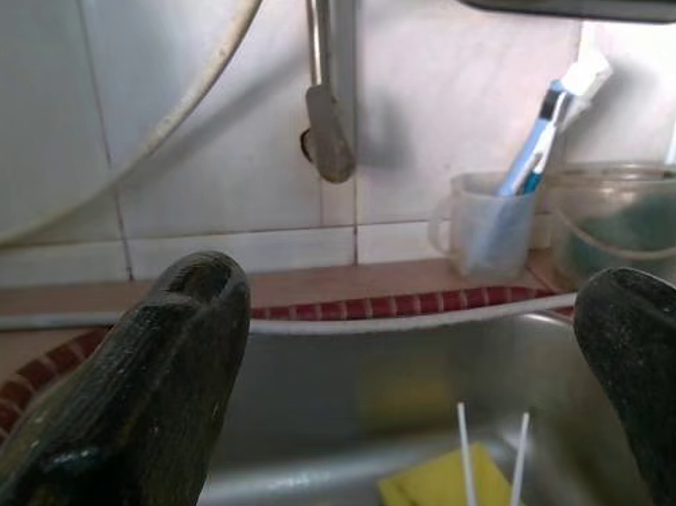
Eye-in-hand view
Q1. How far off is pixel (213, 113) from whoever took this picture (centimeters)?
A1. That's 41.9 centimeters.

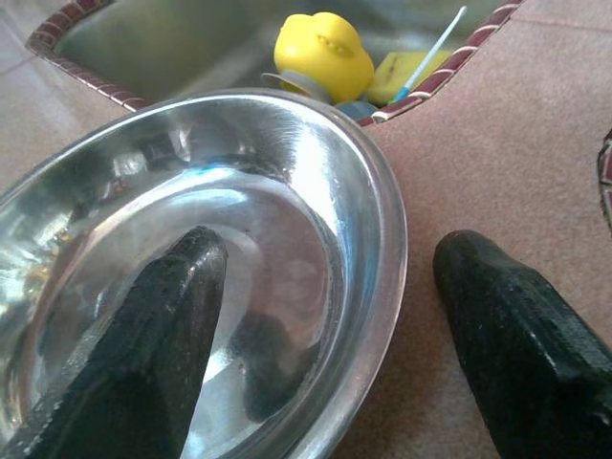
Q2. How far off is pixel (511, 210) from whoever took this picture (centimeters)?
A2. That's 11.2 centimeters.

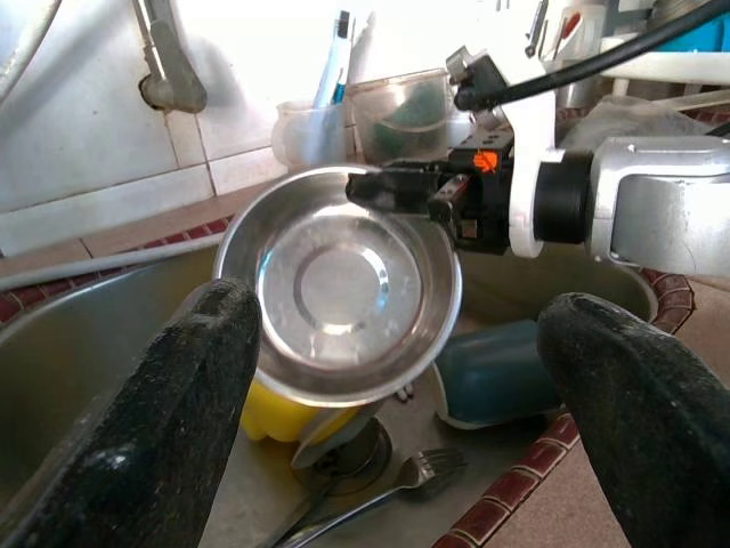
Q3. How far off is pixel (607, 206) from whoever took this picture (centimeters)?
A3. That's 20.6 centimeters.

